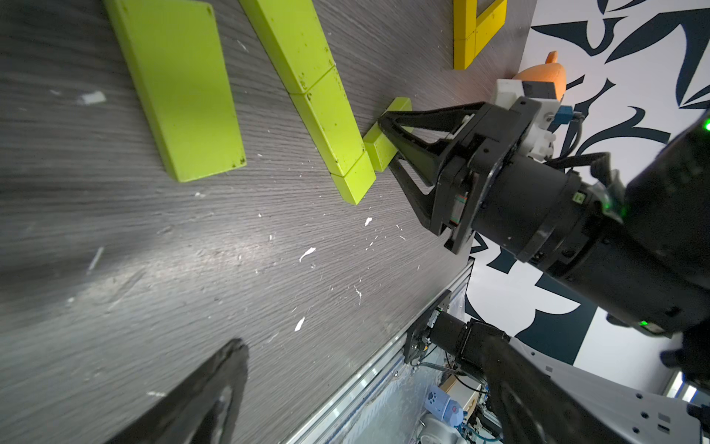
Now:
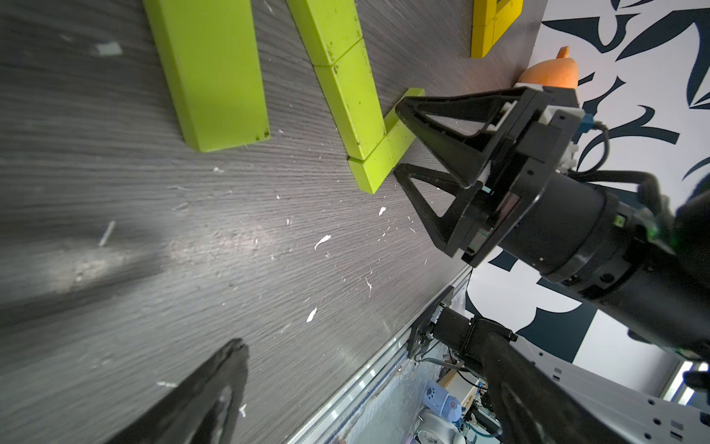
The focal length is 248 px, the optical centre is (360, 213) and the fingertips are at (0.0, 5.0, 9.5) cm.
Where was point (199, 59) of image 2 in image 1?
[174, 101]
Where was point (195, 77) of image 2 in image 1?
[169, 116]
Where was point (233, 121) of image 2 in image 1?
[209, 151]
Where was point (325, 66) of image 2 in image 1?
[299, 94]
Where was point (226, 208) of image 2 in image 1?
[209, 228]
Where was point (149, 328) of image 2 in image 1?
[138, 342]
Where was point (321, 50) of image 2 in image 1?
[293, 81]
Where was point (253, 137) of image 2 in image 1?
[229, 165]
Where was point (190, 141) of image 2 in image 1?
[170, 173]
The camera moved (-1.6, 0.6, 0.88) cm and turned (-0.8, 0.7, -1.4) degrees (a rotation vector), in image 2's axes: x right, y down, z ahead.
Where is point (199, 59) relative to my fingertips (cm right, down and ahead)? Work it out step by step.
In image 1: (174, 101)
Lens distortion: small
Corrected for the turn = (174, 101) rotated by (0.8, -0.7, 1.4) degrees = (171, 91)
Shift in y = 91 - 59 = 32 px
Pixels from centre = 91 - 213 = -122 px
Depth = (focal length × move down - pixels from centre × move ahead) / shift = (248 × 0.6 - (-122) × 0.88) / 32 = (148.8 - (-107.36)) / 32 = 256.16 / 32 = 8.0 cm
Right of the camera ≈ -5.2 cm
Down from the camera ≈ -4.7 cm
Offset = (right, down, depth) - fingertips = (-5.2, -4.7, 8.0) - (0.0, 5.0, 9.5) = (-5.2, -9.7, -1.5) cm
Is that point where the fingertips would close? no
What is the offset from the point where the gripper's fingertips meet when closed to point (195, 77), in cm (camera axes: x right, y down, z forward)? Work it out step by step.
In image 1: (169, 116)
Lens distortion: small
Corrected for the turn = (169, 116) rotated by (0.8, -0.7, 1.4) degrees = (166, 106)
Shift in x = 166 - 195 = -29 px
Pixels from centre = 166 - 360 = -194 px
Depth = (focal length × move right - pixels from centre × move ahead) / shift = (248 × (-1.6) - (-194) × 0.88) / (-29) = (-396.8 - (-170.72)) / (-29) = -226.08 / (-29) = 7.8 cm
Right of the camera ≈ -5.2 cm
Down from the camera ≈ -4.0 cm
Offset = (right, down, depth) - fingertips = (-5.2, -4.0, 7.8) - (0.0, 5.0, 9.5) = (-5.2, -9.0, -1.7) cm
Is that point where the fingertips would close? no
